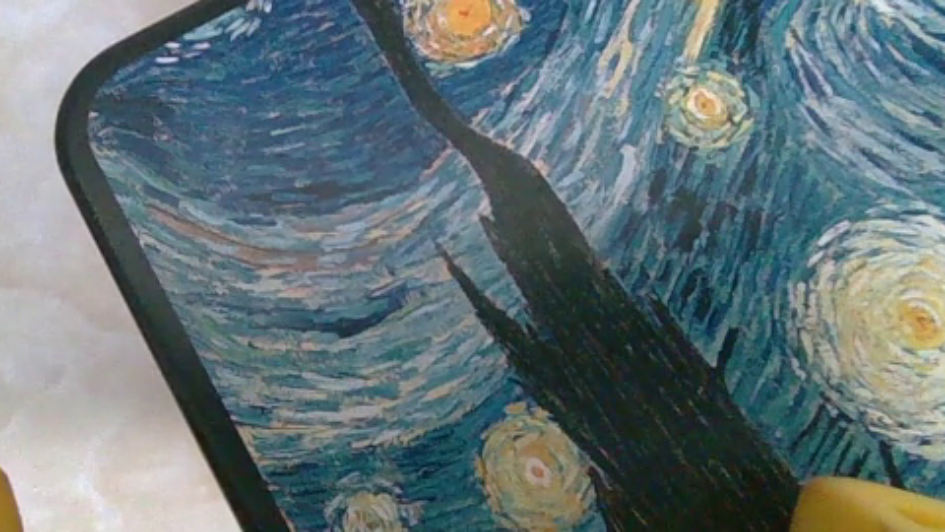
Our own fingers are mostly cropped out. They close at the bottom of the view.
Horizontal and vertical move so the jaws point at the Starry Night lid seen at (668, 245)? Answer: Needs 0.035 metres to the right and 0.026 metres up to point at the Starry Night lid seen at (668, 245).
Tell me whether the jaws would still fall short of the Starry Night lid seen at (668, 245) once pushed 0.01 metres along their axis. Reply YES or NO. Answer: YES.
